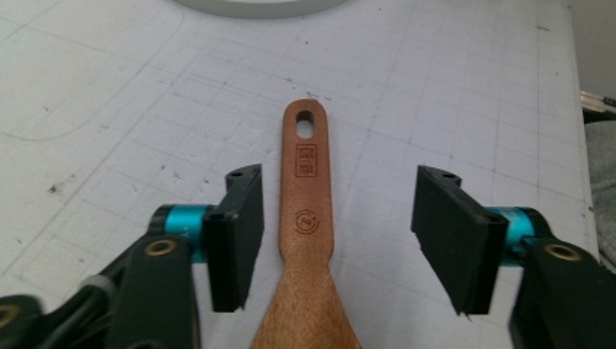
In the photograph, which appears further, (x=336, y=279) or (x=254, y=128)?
(x=254, y=128)

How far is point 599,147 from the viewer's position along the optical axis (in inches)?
9.56

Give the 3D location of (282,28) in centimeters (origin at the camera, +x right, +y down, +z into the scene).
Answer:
(-1.9, -10.7, 23.1)

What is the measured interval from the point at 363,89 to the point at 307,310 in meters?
0.137

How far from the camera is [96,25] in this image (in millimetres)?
225

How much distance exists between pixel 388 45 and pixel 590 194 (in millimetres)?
151

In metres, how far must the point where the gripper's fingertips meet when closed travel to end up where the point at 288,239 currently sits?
0.040

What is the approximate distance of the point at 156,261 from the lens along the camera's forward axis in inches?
2.53

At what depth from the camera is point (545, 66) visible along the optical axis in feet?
0.731

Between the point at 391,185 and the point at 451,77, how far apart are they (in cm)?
9.9

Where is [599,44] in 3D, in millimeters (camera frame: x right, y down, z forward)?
(1135, -508, 1224)

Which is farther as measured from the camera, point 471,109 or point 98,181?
point 471,109

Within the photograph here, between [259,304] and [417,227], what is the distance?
0.244 ft

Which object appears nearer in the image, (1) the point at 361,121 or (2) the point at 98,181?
(2) the point at 98,181

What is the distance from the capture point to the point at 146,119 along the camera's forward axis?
0.182 m

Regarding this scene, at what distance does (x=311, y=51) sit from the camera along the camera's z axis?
0.219 meters

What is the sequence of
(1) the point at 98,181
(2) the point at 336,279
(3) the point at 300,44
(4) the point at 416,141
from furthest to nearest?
(3) the point at 300,44 > (4) the point at 416,141 > (1) the point at 98,181 > (2) the point at 336,279

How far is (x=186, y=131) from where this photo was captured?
0.178 m

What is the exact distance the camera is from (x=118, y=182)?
16.0cm

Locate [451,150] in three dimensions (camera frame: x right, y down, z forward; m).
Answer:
(0.082, -0.014, 0.180)

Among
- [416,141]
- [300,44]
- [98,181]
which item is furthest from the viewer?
[300,44]

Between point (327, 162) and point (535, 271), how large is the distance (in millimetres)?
111

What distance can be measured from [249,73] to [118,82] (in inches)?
3.21

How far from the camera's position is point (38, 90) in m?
0.190

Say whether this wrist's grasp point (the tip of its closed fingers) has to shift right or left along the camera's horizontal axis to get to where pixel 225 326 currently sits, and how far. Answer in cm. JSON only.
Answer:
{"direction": "left", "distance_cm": 4.3}

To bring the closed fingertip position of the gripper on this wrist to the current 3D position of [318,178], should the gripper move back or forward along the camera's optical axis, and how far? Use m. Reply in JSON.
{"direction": "forward", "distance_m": 0.045}

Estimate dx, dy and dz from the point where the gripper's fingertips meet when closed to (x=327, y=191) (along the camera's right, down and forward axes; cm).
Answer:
(0.0, 0.1, 4.1)
